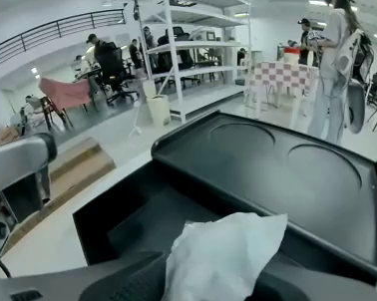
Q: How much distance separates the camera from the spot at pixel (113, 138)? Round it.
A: 2.1 m.
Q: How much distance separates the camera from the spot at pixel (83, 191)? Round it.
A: 1.3 m.
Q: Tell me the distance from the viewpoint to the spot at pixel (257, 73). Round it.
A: 1.8 m.
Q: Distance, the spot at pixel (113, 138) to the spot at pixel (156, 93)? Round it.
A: 0.9 m.
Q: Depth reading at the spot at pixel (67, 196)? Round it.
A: 1.2 m.
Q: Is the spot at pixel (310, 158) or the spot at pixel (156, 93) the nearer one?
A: The spot at pixel (310, 158).
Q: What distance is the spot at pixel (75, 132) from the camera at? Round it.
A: 1.9 m.
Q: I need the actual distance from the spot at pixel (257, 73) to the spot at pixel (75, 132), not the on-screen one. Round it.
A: 2.6 m.
